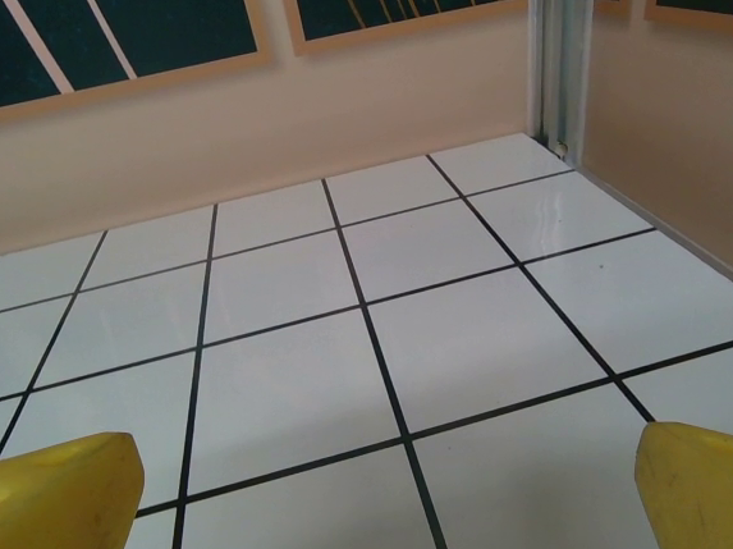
Query: Is the surface at 718,206 in front of the surface at 627,433, as seen from the camera? Reply YES or NO.
Result: NO
Query: Can you tell how far the surface at 242,415 is from the camera in centimetres?
Result: 24.9 cm
Query: The surface at 365,444: how much farther than the surface at 569,518 in centimetres?
Result: 4.1 cm
Query: What distance is the surface at 44,477 from the camera at in centimetres?
Result: 7.4 cm
Query: For this image, is the surface at 450,467 less than 10 cm away from the camera? Reply YES or NO.
Result: NO
